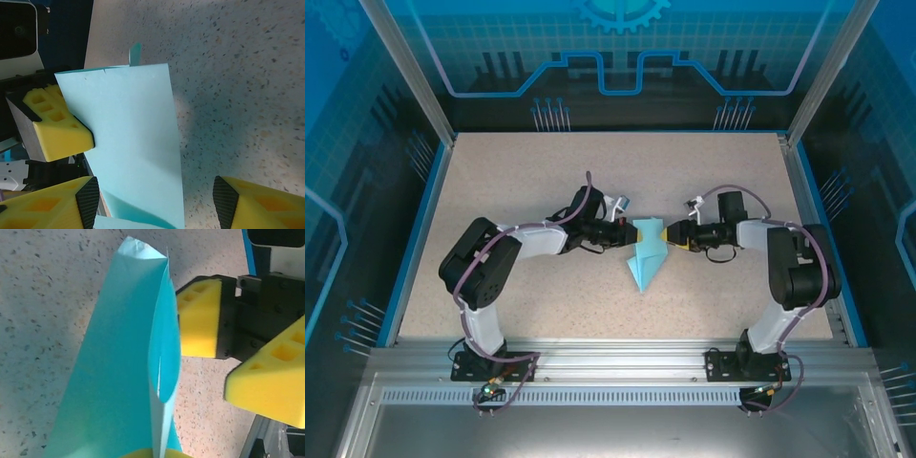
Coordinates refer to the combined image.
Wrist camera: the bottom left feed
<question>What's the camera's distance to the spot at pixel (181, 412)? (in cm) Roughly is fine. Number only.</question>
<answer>27</answer>
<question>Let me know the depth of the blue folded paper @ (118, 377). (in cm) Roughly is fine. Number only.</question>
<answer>12</answer>
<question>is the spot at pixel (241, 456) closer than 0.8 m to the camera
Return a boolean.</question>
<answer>true</answer>
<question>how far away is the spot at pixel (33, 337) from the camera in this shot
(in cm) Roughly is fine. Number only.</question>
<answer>15</answer>
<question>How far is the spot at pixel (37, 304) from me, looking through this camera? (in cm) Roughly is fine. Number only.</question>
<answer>15</answer>
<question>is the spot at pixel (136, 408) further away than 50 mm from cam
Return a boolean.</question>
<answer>true</answer>
